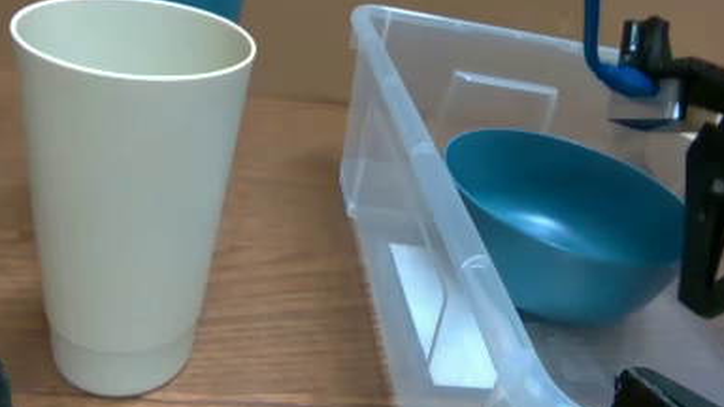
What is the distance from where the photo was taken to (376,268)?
38.0 centimetres

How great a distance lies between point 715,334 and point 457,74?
0.259 meters

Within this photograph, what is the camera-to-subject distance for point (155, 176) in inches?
8.41

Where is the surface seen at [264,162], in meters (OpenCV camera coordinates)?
(-0.081, -0.034, 0.499)

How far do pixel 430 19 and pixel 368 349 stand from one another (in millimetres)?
260

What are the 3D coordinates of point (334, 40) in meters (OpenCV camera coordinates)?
(-0.028, -0.160, 0.593)

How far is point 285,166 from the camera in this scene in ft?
1.643

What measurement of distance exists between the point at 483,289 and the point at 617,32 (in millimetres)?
545

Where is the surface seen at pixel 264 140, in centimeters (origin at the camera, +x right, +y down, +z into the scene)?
(-8.6, -5.6, 53.1)

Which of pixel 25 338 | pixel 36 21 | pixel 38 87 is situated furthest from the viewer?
pixel 25 338

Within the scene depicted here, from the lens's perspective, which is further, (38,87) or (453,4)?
(453,4)

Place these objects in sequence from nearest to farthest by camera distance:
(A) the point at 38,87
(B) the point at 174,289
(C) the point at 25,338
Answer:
1. (A) the point at 38,87
2. (B) the point at 174,289
3. (C) the point at 25,338

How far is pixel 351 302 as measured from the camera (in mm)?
380

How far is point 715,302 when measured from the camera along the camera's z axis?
0.977 feet

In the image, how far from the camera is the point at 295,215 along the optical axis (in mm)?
445

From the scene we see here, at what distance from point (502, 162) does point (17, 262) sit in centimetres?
32.2

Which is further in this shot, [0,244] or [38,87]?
[0,244]

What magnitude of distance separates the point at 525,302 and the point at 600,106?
0.775ft

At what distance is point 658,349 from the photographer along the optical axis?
0.409 metres

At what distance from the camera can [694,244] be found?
0.300 m

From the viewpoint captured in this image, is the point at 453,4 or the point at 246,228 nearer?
the point at 246,228

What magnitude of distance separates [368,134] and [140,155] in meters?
0.199

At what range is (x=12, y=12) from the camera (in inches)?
20.31
